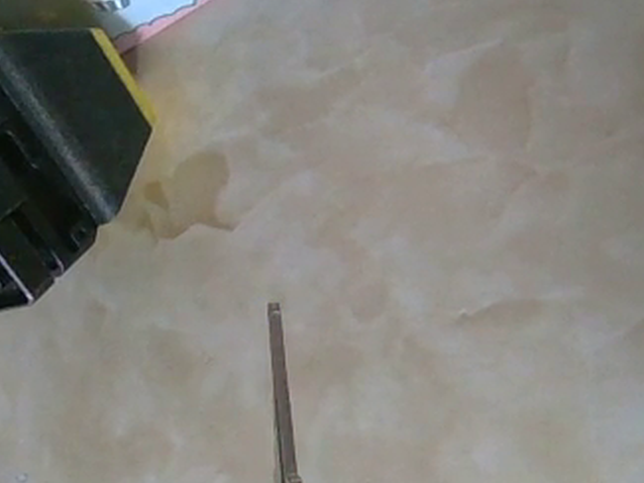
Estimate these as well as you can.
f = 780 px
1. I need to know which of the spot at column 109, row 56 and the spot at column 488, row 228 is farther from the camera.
the spot at column 109, row 56
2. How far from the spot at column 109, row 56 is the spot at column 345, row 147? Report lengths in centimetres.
approximately 7.5 cm
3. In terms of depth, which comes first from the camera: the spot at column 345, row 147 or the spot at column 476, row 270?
the spot at column 476, row 270
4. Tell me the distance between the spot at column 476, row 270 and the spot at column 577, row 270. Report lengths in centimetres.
approximately 2.4 cm
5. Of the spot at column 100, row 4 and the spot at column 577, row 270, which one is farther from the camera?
the spot at column 100, row 4
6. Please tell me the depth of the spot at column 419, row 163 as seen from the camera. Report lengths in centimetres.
approximately 20.0 cm
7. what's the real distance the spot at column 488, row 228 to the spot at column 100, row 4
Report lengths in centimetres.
approximately 13.8 cm
